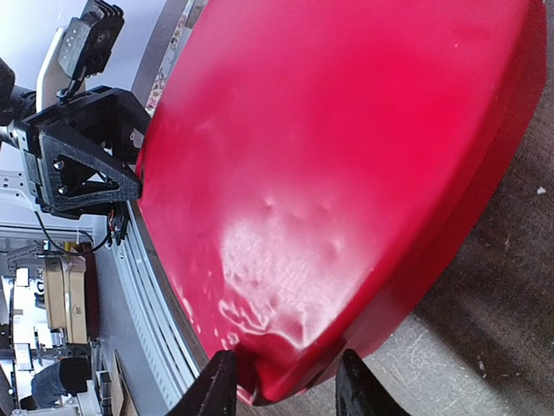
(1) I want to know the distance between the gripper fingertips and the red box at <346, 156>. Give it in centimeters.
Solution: 7.2
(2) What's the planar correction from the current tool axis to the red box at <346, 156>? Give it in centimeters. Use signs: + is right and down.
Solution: 1.4, -7.0
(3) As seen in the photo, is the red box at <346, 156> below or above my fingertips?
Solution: above
